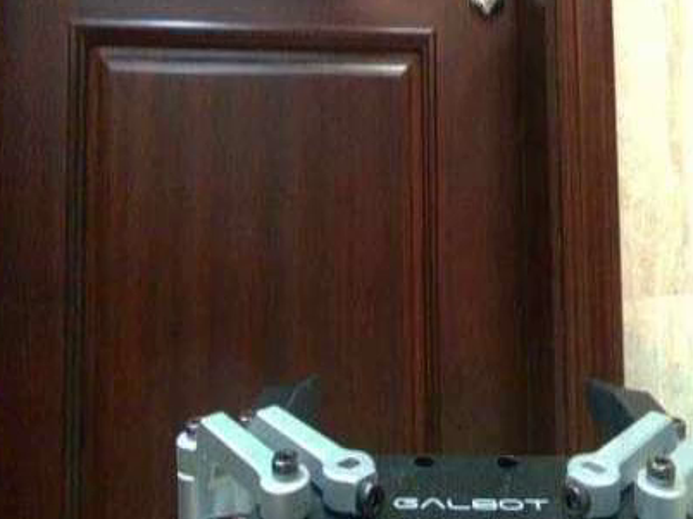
* **the spot at pixel (580, 164) range from camera:** 23.4 inches
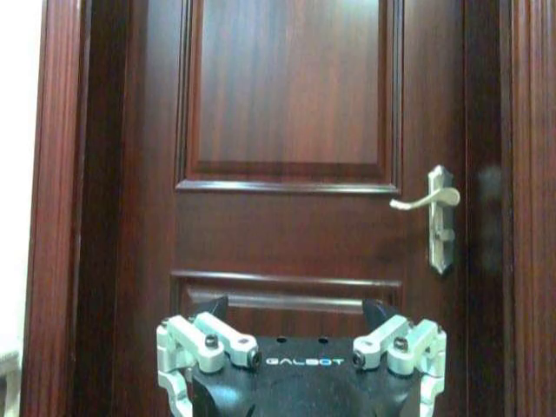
* **the lever handle near (430, 201) range from camera:** 18.8 inches
